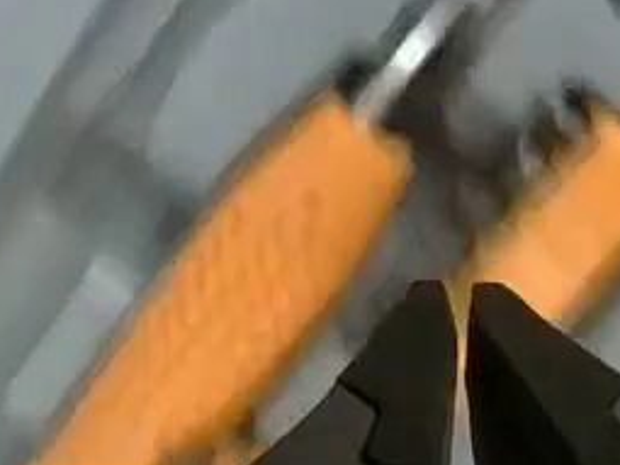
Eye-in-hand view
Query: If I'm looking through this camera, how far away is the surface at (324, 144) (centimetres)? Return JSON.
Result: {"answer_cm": 10.5}
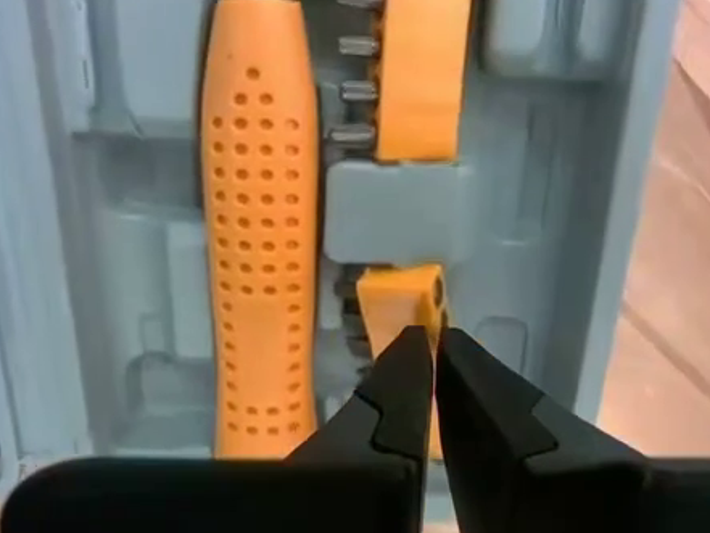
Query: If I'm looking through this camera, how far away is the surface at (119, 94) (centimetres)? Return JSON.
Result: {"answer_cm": 10.3}
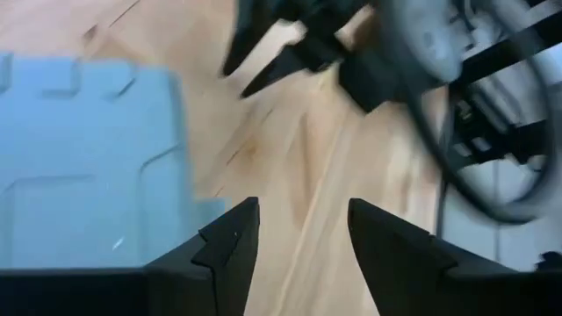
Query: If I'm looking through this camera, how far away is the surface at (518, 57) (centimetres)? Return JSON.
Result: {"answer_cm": 44.9}
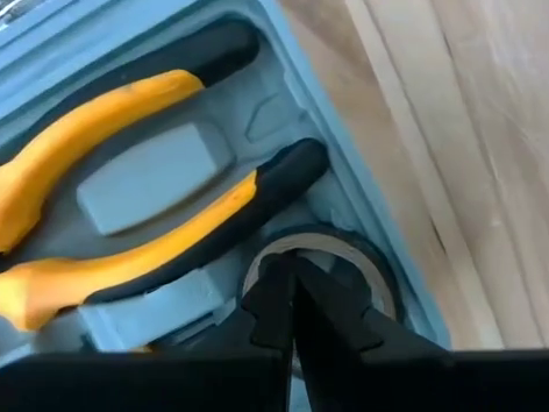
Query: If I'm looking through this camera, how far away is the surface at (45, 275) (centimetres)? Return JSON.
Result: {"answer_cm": 10.4}
